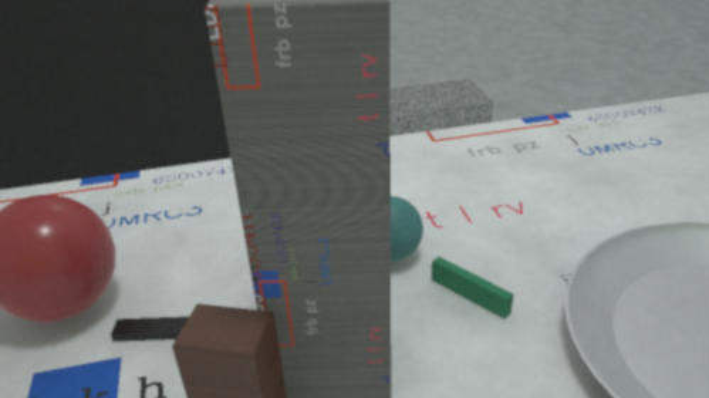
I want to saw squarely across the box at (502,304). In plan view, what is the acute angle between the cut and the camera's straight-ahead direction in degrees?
44
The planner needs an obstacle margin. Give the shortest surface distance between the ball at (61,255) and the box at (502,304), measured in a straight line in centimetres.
19.0
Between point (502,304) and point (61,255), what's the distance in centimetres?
24.4
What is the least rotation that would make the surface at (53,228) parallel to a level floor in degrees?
36
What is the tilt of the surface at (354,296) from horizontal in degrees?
90
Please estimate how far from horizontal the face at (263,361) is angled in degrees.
90
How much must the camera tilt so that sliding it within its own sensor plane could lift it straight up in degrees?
33
